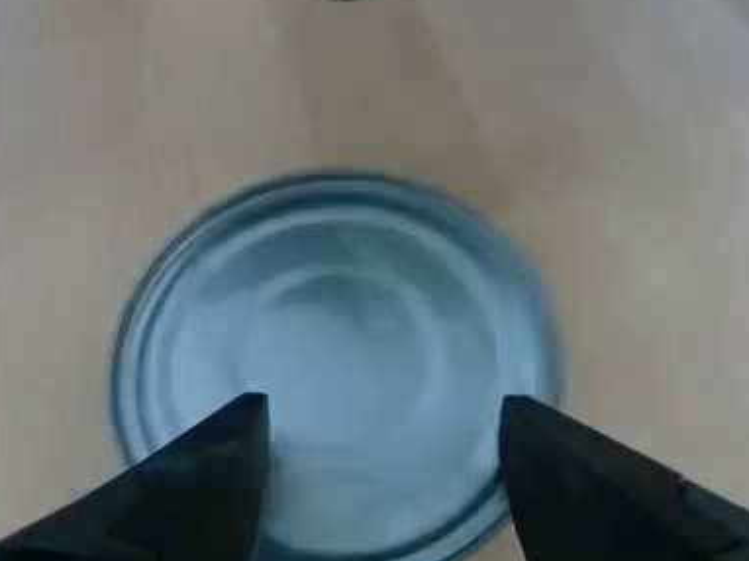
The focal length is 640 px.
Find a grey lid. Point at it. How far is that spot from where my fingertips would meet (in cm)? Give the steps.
Where the fingertips would meet: pixel (385, 424), depth ≈ 11.0 cm
Grey lid: pixel (338, 405), depth ≈ 11.7 cm
Ahead = object depth - fingertip depth = 11.7 - 11.0 = 0.7 cm
Right of the fingertips ≈ -0.8 cm
Down from the fingertips ≈ -0.2 cm
Distance = sqrt(ahead^2 + right^2 + down^2) = sqrt(0.7^2 + (-0.8)^2 + (-0.2)^2) = 1.1 cm
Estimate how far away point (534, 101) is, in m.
0.185
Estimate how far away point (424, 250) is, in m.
0.127
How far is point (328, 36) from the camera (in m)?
0.202
